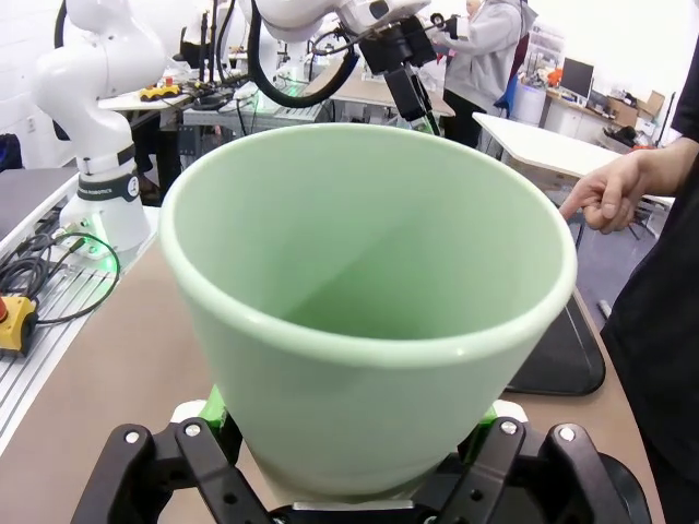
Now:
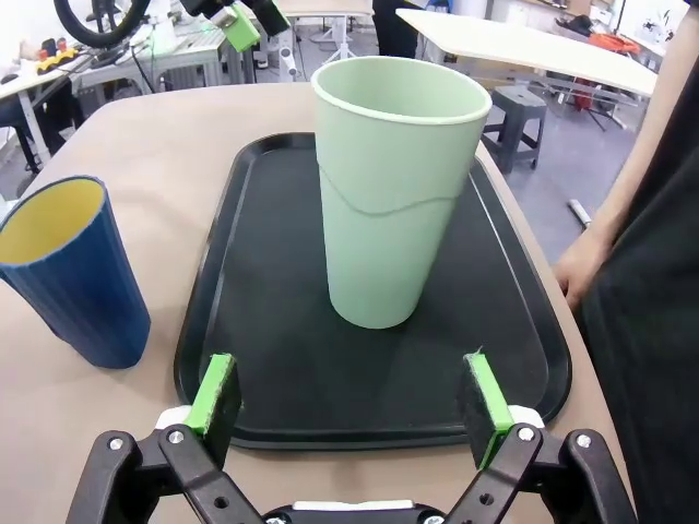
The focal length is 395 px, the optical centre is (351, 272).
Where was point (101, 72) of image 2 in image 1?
[201, 115]
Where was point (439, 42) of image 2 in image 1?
[511, 150]
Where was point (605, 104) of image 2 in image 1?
[641, 214]
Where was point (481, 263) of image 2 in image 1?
hidden
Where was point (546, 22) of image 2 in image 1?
[595, 131]
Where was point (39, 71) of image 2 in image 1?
[143, 98]
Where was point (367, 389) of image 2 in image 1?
hidden
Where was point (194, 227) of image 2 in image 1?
hidden
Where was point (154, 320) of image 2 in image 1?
hidden
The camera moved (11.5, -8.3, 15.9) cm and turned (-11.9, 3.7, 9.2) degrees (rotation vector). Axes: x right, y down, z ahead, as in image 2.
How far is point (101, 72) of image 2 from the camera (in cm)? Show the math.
In image 1: (201, 115)
Lens distortion: too large to triangulate
Depth by eye ≈ 116.8 cm
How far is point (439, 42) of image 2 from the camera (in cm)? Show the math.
In image 1: (511, 150)
Lens distortion: too large to triangulate
Depth by eye ≈ 88.3 cm
